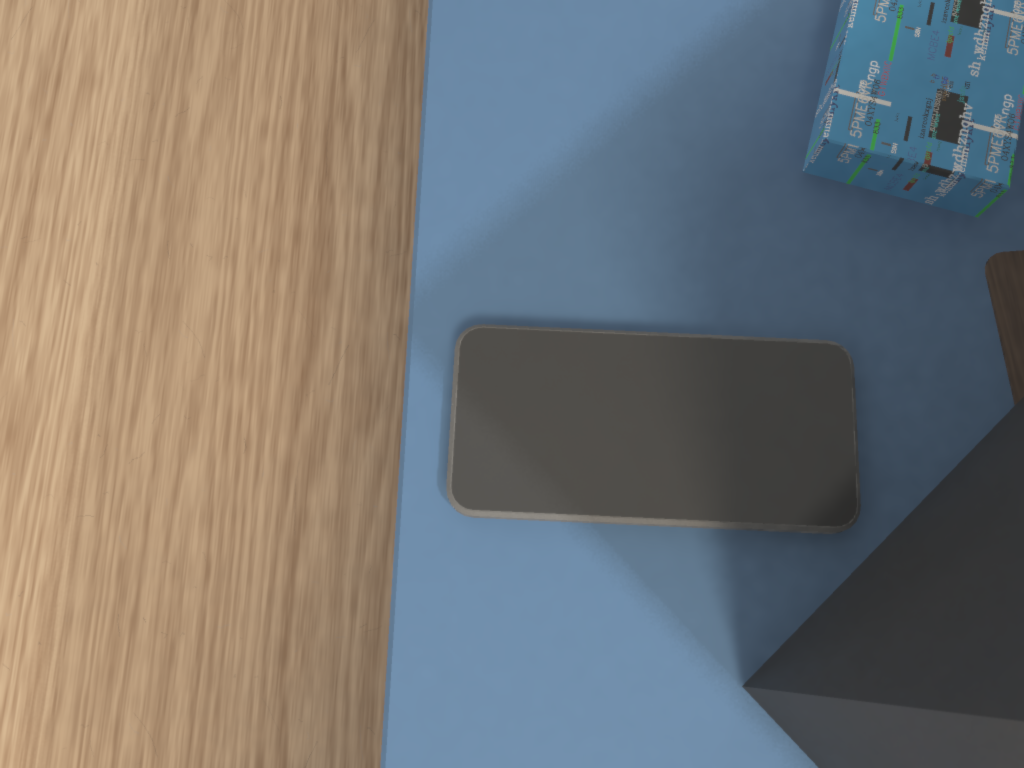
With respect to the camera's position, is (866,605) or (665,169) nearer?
(866,605)

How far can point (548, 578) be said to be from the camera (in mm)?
371

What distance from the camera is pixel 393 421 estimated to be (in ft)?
3.410

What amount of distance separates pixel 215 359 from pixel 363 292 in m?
0.170

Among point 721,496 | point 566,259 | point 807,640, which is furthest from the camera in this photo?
point 566,259

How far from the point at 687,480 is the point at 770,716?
88mm

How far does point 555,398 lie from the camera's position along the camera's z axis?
38.1 centimetres

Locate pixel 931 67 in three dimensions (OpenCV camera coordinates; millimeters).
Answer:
(167, -126, 398)

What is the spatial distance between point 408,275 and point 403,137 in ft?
0.543

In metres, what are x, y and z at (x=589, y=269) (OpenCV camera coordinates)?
(0.031, -0.046, 0.404)

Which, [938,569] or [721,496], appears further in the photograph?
[721,496]

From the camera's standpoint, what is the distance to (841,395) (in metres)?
0.383

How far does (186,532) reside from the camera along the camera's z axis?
100.6cm

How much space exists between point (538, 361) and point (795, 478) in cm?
10.6

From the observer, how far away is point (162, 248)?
3.562ft

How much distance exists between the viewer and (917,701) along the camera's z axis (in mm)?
214

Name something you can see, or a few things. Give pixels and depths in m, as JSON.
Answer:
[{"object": "box", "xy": [923, 100], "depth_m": 0.394}]

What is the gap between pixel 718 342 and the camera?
1.272 ft
